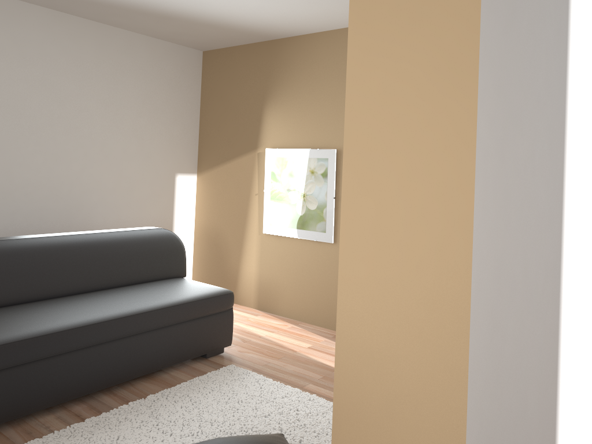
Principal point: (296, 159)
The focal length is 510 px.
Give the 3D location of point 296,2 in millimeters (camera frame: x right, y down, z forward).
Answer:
(7, -1179, 3835)

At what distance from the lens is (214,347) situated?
361cm

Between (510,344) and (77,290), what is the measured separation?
10.0ft

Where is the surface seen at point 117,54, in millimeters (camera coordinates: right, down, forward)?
(-1674, -983, 4760)

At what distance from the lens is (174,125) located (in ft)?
17.4

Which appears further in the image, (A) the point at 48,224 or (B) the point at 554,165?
(A) the point at 48,224

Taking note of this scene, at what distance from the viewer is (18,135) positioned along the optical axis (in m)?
4.08

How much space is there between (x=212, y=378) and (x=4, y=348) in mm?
1223

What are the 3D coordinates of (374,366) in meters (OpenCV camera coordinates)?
(0.14, 0.37, 0.91)

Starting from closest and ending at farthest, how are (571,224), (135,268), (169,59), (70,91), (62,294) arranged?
1. (571,224)
2. (62,294)
3. (135,268)
4. (70,91)
5. (169,59)

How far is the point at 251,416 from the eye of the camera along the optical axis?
8.92ft

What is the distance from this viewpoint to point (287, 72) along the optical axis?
4825 millimetres

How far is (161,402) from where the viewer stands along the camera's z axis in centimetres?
285

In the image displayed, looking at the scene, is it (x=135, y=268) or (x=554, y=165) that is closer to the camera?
(x=554, y=165)

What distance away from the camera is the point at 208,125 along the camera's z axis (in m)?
5.47

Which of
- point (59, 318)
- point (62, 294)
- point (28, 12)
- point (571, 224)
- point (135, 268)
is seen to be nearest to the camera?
point (571, 224)

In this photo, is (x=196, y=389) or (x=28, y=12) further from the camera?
(x=28, y=12)

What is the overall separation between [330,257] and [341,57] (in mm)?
1750

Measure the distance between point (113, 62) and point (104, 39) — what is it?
22cm

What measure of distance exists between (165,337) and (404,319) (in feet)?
8.98

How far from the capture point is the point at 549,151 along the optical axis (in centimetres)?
123

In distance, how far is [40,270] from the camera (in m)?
3.24

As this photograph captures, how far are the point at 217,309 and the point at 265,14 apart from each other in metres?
2.33
